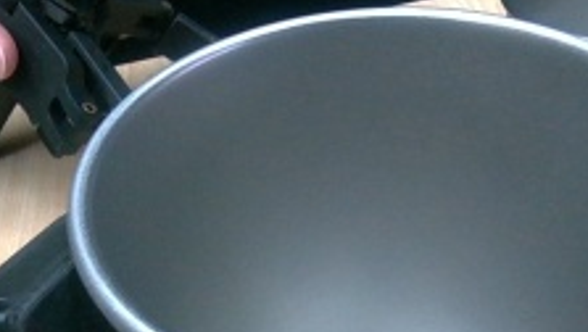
Query: Between the surface at (35, 191) and the surface at (441, 275), how far is it?
Result: 21.2 cm
Query: how about the surface at (35, 191), is it farther than 40 cm from the camera
True or false?
Result: False
Query: What's the depth of the surface at (441, 275) in this frame?
Result: 12.5 cm
Query: From the camera, how far is the surface at (6, 35)?
Result: 21.3 cm
Query: What's the 3D distance the surface at (346, 191) to the surface at (578, 30)?
Result: 14.5 cm
Query: Looking at this photo, is the surface at (346, 191) farther from the camera than the surface at (578, 30)? True or false?
Result: False
Query: Depth of the surface at (336, 254) from the viewer?
Result: 12.7 cm
